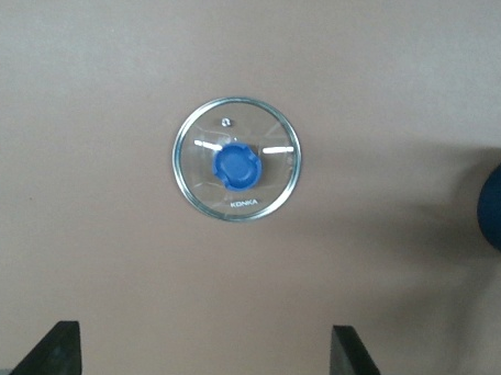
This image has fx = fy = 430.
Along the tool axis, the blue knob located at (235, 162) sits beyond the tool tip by 0.36 m.
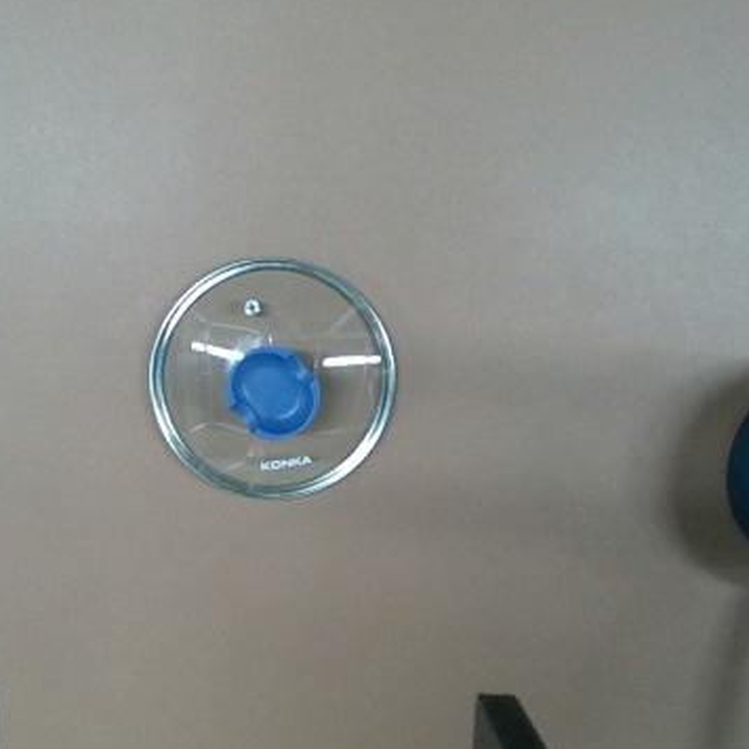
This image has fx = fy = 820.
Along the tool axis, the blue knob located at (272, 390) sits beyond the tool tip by 0.36 m.
